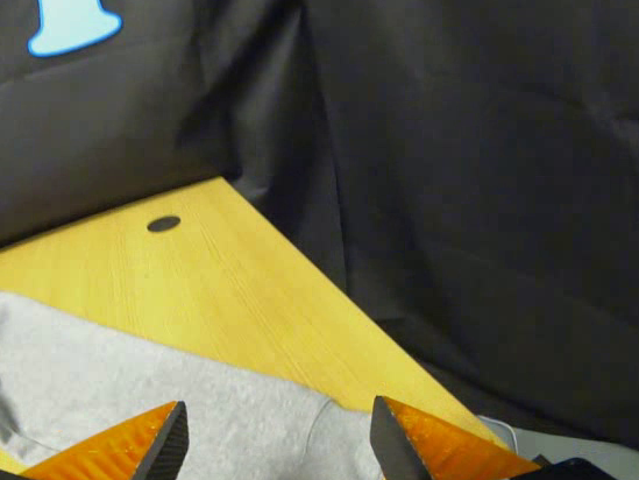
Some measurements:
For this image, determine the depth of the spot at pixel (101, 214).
0.608 metres, roughly.
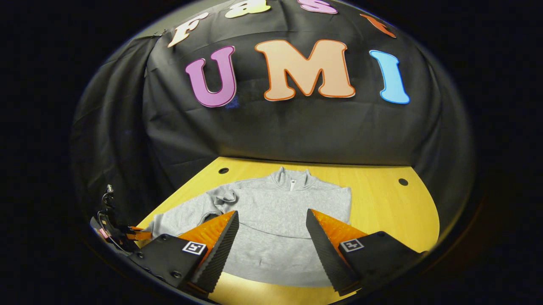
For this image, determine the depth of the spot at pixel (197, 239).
0.077 metres, roughly.
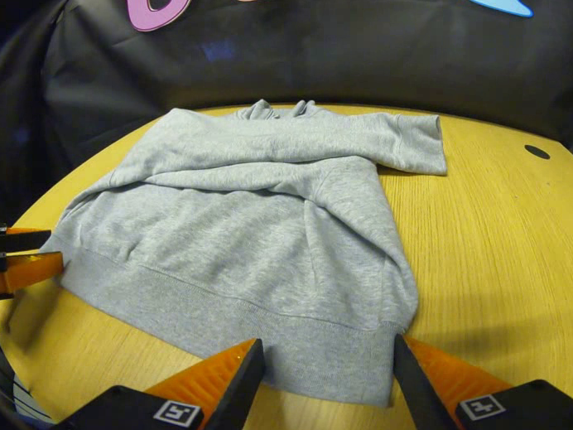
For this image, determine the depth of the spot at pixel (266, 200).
0.255 metres, roughly.
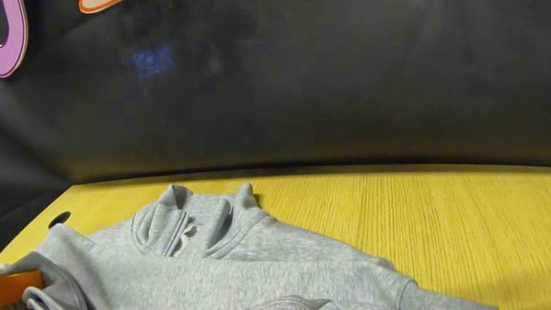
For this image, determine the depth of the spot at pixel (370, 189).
0.328 metres, roughly.
